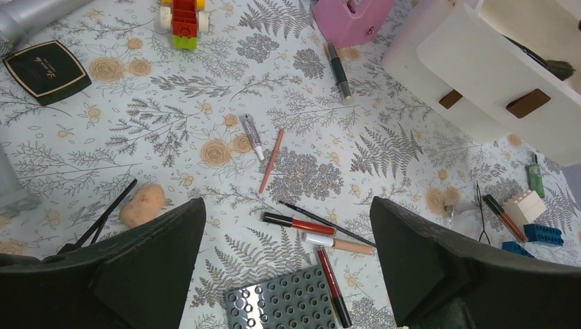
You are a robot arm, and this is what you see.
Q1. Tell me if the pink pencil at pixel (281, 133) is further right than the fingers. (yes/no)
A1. no

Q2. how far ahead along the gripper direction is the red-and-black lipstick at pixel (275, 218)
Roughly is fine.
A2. approximately 12 centimeters

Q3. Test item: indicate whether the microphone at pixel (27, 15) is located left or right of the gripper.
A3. left

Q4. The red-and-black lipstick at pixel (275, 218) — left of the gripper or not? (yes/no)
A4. yes

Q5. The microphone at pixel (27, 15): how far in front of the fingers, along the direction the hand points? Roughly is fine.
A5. approximately 28 centimeters

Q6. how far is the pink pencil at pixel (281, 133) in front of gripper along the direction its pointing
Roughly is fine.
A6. approximately 24 centimeters

